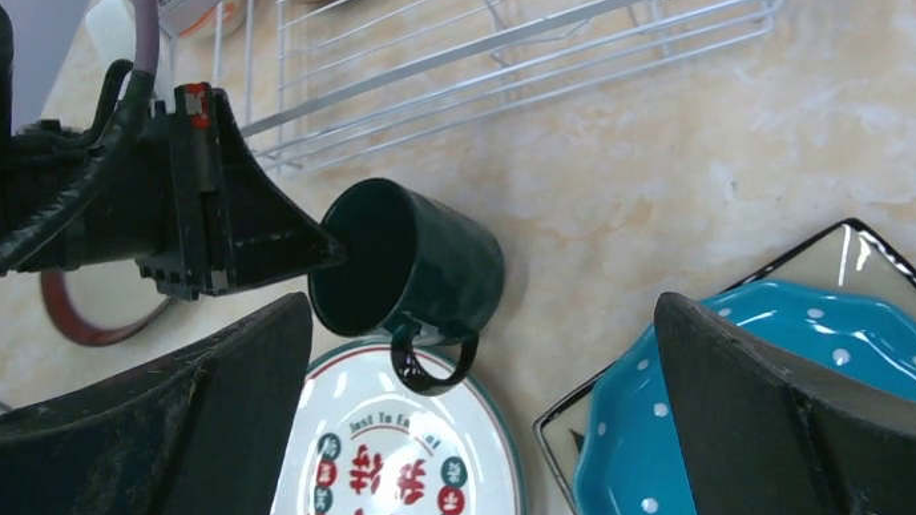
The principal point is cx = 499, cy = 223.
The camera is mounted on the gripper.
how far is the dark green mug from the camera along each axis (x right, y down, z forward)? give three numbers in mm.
-36, 26, 305
